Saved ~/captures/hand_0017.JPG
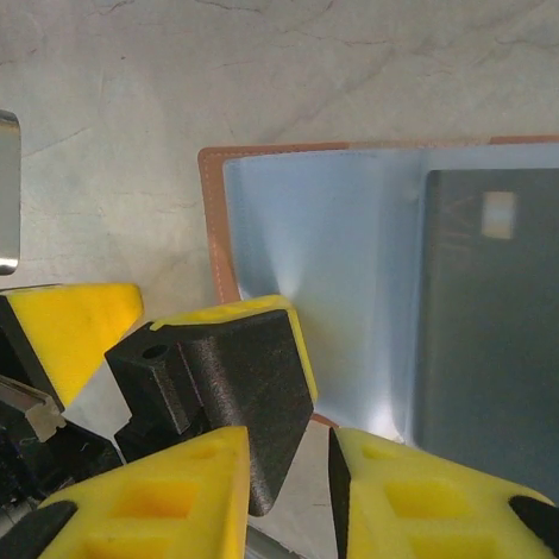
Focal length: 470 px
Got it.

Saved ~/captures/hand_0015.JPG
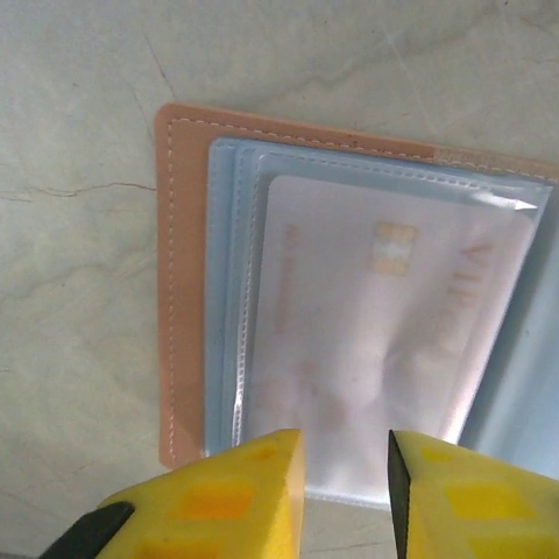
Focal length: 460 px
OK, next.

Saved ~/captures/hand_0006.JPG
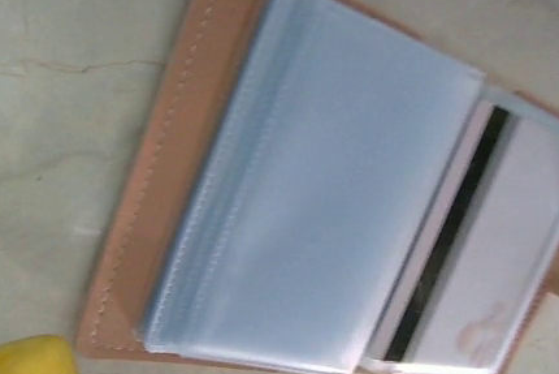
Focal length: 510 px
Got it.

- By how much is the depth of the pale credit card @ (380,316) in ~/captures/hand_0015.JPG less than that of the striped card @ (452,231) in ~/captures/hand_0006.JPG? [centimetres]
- 3.7 cm
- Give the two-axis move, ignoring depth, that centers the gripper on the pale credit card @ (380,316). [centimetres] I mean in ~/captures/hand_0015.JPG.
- 0.9 cm to the right, 1.2 cm up
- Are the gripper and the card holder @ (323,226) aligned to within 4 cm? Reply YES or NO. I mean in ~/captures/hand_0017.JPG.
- YES
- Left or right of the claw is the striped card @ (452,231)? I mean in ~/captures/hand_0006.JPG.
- Right
